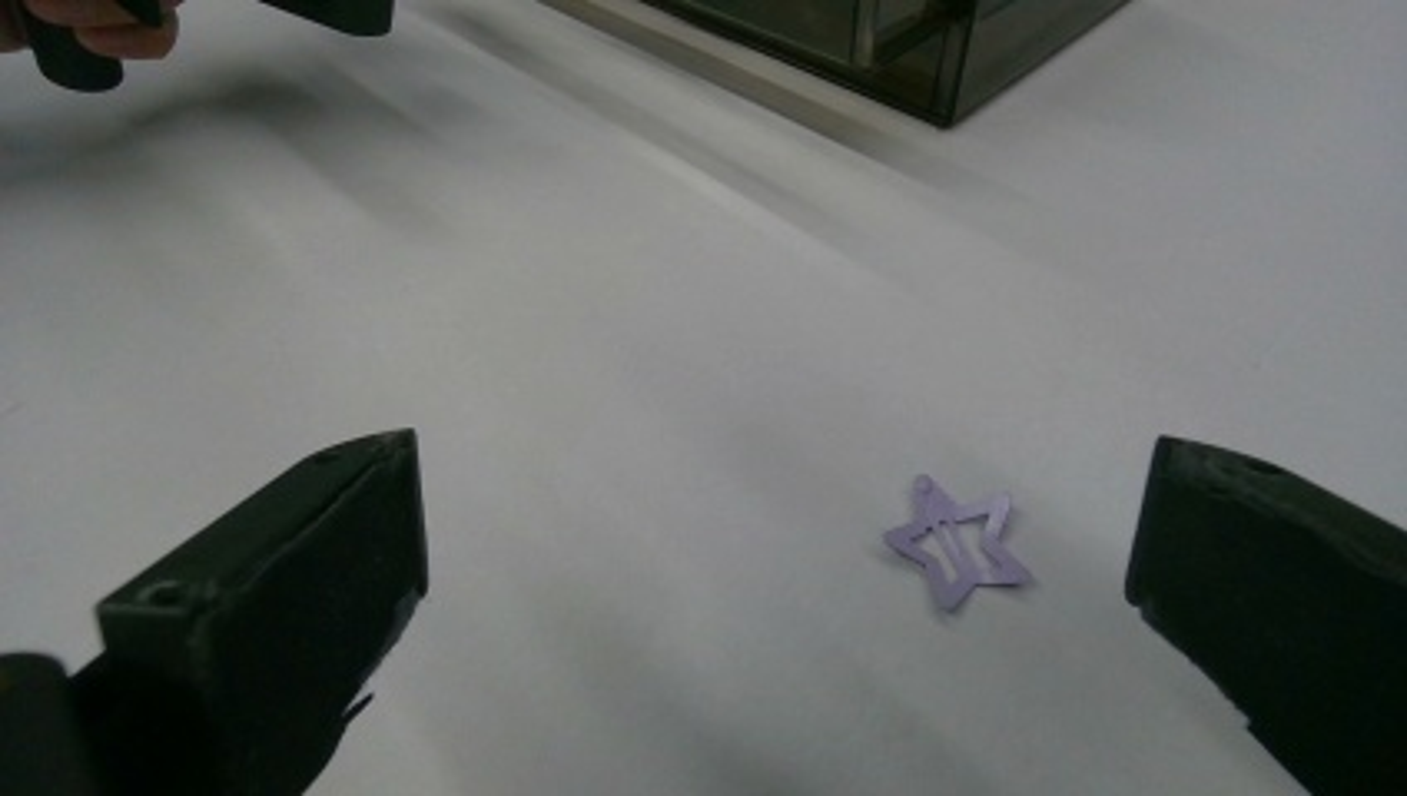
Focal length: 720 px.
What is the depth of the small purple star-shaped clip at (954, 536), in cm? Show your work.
Physical size: about 2.5 cm
Endpoints: (932, 478), (974, 586)
Apparent size = sqrt((974 - 932)^2 + (586 - 478)^2) = 116 px
Distance from the camera = focal length * physical size / apparent size = 720 * 2.5 / 116 = 15.5 cm
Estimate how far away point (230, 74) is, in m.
0.309
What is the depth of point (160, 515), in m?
0.171
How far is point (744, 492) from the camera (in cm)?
16.2
